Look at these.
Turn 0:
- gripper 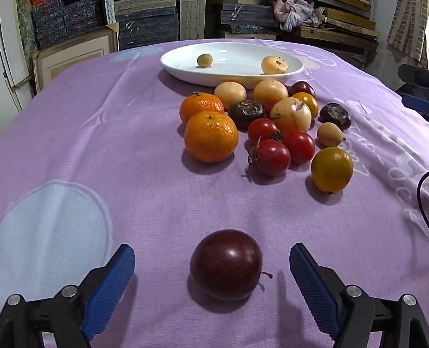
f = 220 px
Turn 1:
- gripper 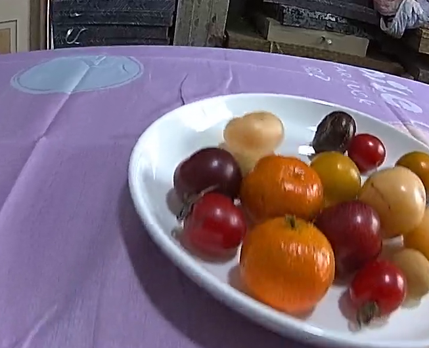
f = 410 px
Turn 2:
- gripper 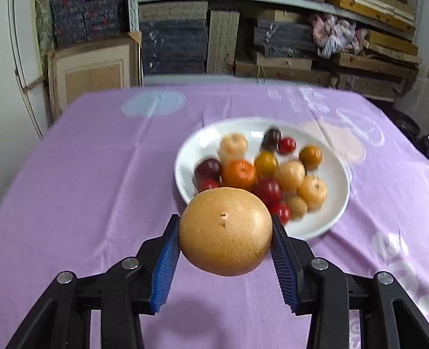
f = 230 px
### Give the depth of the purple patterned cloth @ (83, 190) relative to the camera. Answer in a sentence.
The purple patterned cloth @ (83, 190) appears at a camera distance of 32.7 cm.

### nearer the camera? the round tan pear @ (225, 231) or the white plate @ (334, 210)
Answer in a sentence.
Of the round tan pear @ (225, 231) and the white plate @ (334, 210), the one in front from the camera's view is the round tan pear.

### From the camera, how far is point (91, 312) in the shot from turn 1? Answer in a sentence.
Along the camera's viewing axis, point (91, 312) in the shot from turn 1 is 18.8 cm out.

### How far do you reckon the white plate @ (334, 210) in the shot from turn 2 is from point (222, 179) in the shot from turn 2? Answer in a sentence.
The distance from the white plate @ (334, 210) in the shot from turn 2 to point (222, 179) in the shot from turn 2 is 15.6 cm.

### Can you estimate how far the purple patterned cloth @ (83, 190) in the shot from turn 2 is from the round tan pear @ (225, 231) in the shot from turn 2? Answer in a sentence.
The vector from the round tan pear @ (225, 231) in the shot from turn 2 to the purple patterned cloth @ (83, 190) in the shot from turn 2 has a length of 32.1 cm.

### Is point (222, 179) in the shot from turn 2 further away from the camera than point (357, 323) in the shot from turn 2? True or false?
true

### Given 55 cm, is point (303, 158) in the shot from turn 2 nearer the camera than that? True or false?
true

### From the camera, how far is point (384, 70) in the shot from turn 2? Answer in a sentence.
The distance between the lens and point (384, 70) in the shot from turn 2 is 106.1 cm.

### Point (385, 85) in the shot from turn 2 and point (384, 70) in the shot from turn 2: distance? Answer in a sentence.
The vector from point (385, 85) in the shot from turn 2 to point (384, 70) in the shot from turn 2 has a length of 12.6 cm.

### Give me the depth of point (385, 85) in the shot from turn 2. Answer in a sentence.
Point (385, 85) in the shot from turn 2 sits 115.1 cm from the camera.

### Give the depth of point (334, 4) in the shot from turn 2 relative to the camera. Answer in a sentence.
The scene depth at point (334, 4) in the shot from turn 2 is 92.7 cm.

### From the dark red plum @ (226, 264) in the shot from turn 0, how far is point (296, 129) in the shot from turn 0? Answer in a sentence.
Going straight from the dark red plum @ (226, 264) in the shot from turn 0 to point (296, 129) in the shot from turn 0 covers 15.7 cm.

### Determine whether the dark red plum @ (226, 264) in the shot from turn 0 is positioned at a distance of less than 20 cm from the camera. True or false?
true

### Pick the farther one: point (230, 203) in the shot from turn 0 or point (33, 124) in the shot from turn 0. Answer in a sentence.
Measured from the camera, the farther of point (230, 203) in the shot from turn 0 and point (33, 124) in the shot from turn 0 is point (33, 124) in the shot from turn 0.

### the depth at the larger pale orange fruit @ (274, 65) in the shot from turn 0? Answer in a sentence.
The estimated depth of the larger pale orange fruit @ (274, 65) in the shot from turn 0 from the camera is 32.0 cm.

